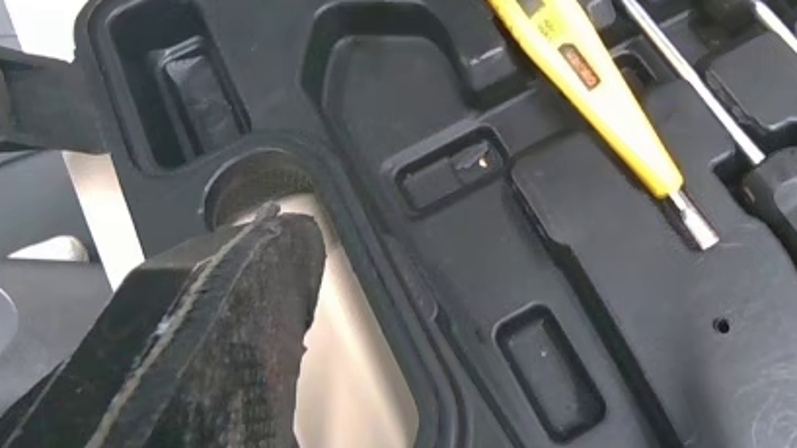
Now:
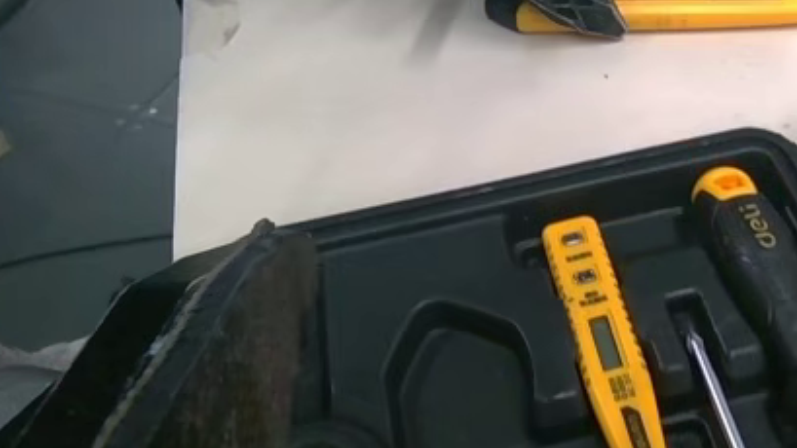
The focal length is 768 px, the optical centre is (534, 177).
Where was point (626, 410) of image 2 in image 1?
[561, 47]
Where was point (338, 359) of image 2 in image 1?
[244, 82]
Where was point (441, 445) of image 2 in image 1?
[380, 138]
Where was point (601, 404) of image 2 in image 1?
[534, 47]
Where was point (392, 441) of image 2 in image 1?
[328, 139]
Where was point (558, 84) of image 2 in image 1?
out of view
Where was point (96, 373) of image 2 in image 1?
on the gripper
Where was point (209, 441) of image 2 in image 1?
on the gripper
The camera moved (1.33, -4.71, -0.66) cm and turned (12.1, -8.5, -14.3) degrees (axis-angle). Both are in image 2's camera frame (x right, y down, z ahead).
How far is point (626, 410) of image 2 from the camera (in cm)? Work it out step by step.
Same point in image 1: (561, 47)
Lens distortion: small
With the camera's turn undone = (561, 47) rotated by (-12.1, 8.5, 14.3) degrees = (686, 233)
Shift in y = 233 - 410 = -177 px
Pixels from centre = 233 - 177 = 56 px
Depth = (focal length * move down - pixels from centre * move ahead) / shift = (768 * (-4.71) - 56 * (-0.66)) / (-177) = (-3617.28 - (-36.96)) / (-177) = -3580.32 / (-177) = 20.2 cm
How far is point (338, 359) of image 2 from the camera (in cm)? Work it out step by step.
Same point in image 1: (244, 82)
Lens distortion: small
With the camera's turn undone = (244, 82) rotated by (-12.1, 8.5, 14.3) degrees = (381, 193)
Shift in y = 193 - 359 = -166 px
Pixels from centre = 193 - 177 = 16 px
Depth = (focal length * move down - pixels from centre * move ahead) / shift = (768 * (-4.71) - 16 * (-0.66)) / (-166) = (-3617.28 - (-10.56)) / (-166) = -3606.72 / (-166) = 21.7 cm
